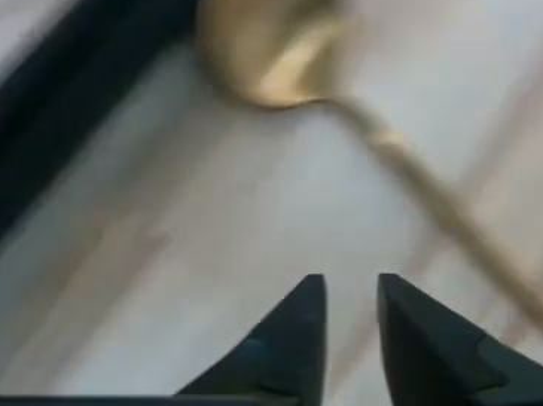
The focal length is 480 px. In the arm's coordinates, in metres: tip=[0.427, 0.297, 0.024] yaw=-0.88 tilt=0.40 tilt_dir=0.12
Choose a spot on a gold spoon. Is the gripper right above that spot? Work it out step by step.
Gold spoon: pixel (272, 23)
Where the gripper would land: (327, 280)
Error right in the picture ≈ -0.018 m
Error up in the picture ≈ 0.064 m
Picture right, in the arm's axes = (cos(yaw), sin(yaw)) = (cos(-0.88), sin(-0.88)) = (0.637, -0.771)
Picture up, in the arm's axes = (-sin(yaw), cos(yaw)) = (0.771, 0.637)
Move = error right × picture right + error up × picture up = -0.018 × (0.637, -0.771) + 0.064 × (0.771, 0.637) = (0.038, 0.055) m
Target = tip + move = (0.427, 0.297) + (0.038, 0.055) = (0.465, 0.352) m
Distance to move = √(0.038² + 0.055²) = 0.067 m
Lined up (within 0.02 m)? 0.067 ≥ 0.02, so no
